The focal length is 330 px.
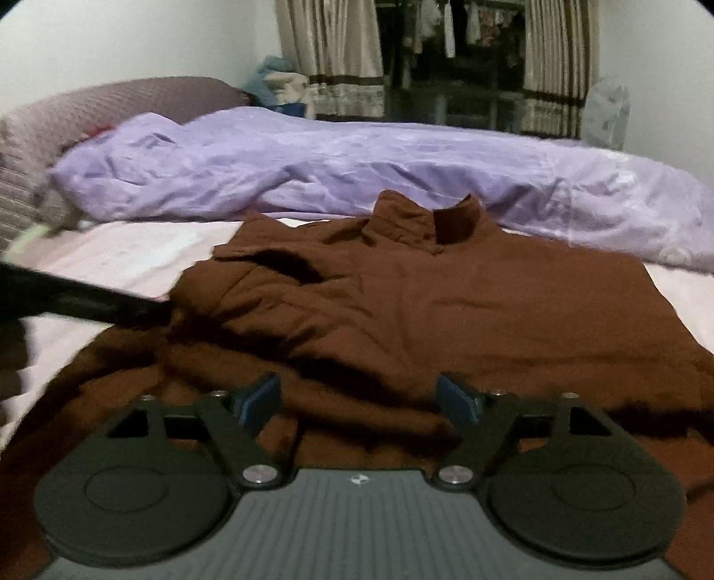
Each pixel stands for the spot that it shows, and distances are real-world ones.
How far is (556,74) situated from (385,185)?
2.257 metres

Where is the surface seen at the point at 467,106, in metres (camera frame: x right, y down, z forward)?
(1.042, -1.862, 2.697)

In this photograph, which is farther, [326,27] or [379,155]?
[326,27]

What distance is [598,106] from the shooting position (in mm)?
1538

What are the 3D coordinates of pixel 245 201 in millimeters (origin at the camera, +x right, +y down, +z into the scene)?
(-212, -182, 576)

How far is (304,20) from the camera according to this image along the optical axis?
5.916 feet

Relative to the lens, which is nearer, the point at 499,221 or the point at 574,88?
the point at 499,221

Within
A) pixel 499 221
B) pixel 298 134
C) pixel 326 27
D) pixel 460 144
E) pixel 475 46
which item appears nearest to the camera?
pixel 499 221

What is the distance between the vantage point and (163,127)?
2.940 ft

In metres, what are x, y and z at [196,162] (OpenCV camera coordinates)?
(-0.423, -0.358, 0.740)

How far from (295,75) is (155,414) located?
101.10 inches

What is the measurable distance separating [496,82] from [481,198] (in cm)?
287.1

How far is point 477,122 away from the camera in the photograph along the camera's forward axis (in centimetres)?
279.4

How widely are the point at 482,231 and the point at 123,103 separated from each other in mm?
1576

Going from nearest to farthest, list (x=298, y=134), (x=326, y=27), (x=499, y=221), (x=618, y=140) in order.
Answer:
(x=499, y=221)
(x=298, y=134)
(x=618, y=140)
(x=326, y=27)

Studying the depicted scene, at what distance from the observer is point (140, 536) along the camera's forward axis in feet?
0.109

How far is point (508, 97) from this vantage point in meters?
2.473

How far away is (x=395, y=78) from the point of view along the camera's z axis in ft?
8.426

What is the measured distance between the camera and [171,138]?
34.60 inches

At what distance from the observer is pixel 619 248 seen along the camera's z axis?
1.184ft

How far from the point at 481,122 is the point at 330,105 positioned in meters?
1.640

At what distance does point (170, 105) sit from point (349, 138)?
3.990 ft

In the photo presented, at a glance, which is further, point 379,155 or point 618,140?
point 618,140
